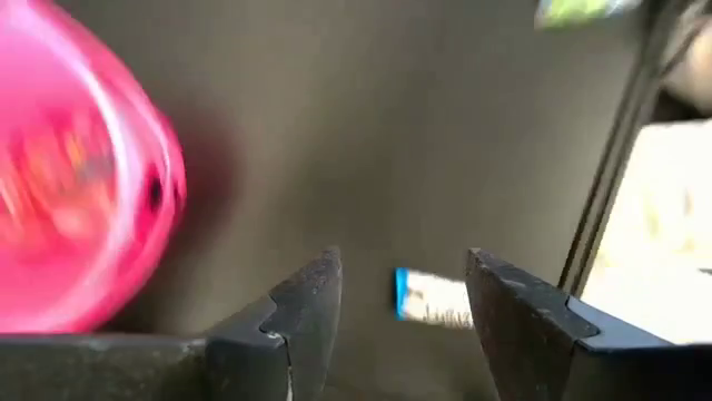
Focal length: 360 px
[INFO] depth separation pixel [159, 216] to pixel [577, 185] (inches): 5
[INFO] pixel [268, 300] range from camera (inches): 3
[INFO] pixel [241, 29] distance from lens (inches): 10
[INFO] depth reading for pixel [593, 204] (inches): 12
[INFO] depth of pixel [174, 59] (inches): 10
[INFO] pixel [330, 78] z-depth (inches): 10
[INFO] dist pixel [593, 204] to pixel [268, 300] (inches): 12
[INFO] true distance pixel [577, 185] to pixel [330, 78] (inches): 9
